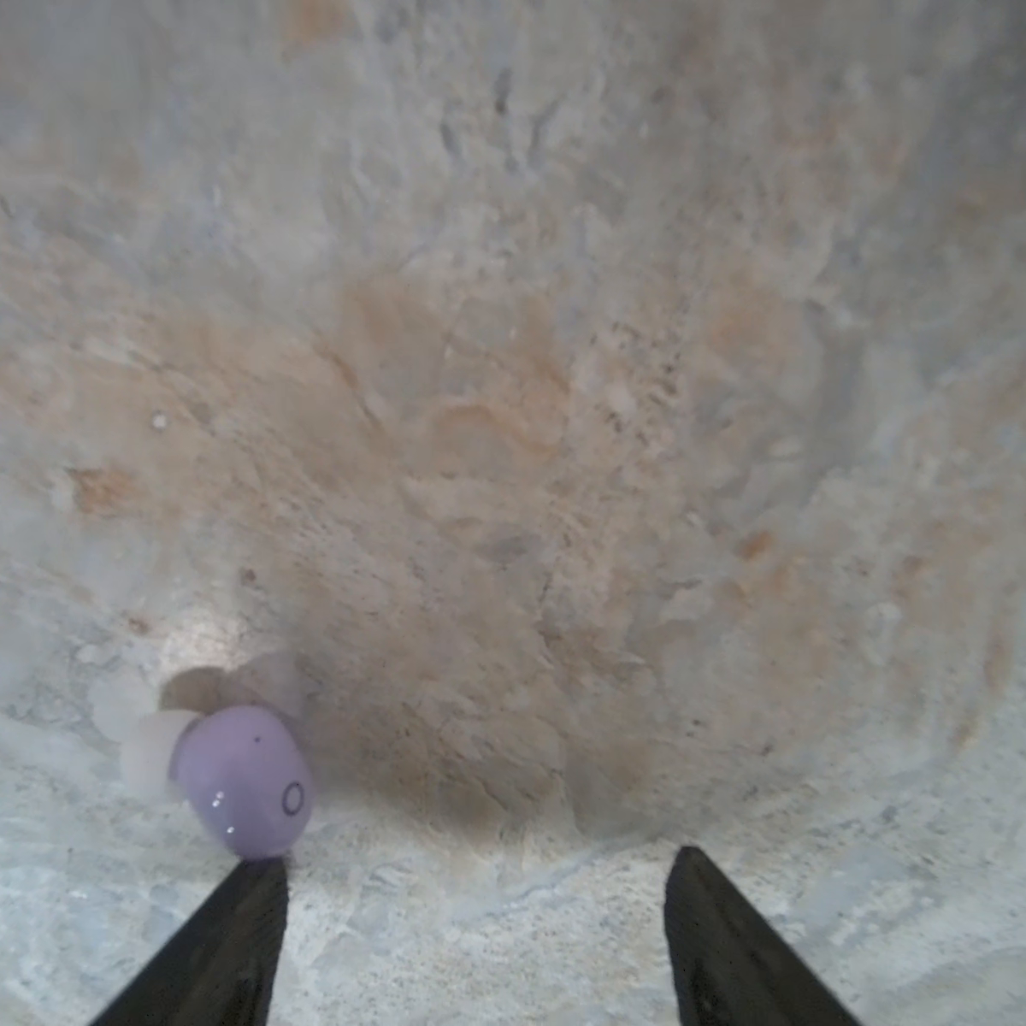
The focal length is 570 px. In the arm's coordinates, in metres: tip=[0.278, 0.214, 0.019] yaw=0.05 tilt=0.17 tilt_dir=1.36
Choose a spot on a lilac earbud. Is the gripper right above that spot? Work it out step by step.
Lilac earbud: pixel (247, 781)
Spot straight below the gripper: (456, 850)
Gap right in the picture ≈ -0.032 m
Gap up in the picture ≈ 0.019 m
Picture right, in the arm's axes = (cos(yaw), sin(yaw)) = (cos(0.05), sin(0.05)) = (0.999, 0.050)
Picture up, in the arm's axes = (-sin(yaw), cos(yaw)) = (-0.050, 0.999)
Move = gap right × picture right + gap up × picture up = -0.032 × (0.999, 0.050) + 0.019 × (-0.050, 0.999) = (-0.033, 0.017) m
Target = tip + move = (0.278, 0.214) + (-0.033, 0.017) = (0.245, 0.231) m
Distance to move = √((-0.033)² + 0.017²) = 0.037 m
Lined up (within 0.02 m)? 0.037 ≥ 0.02, so no
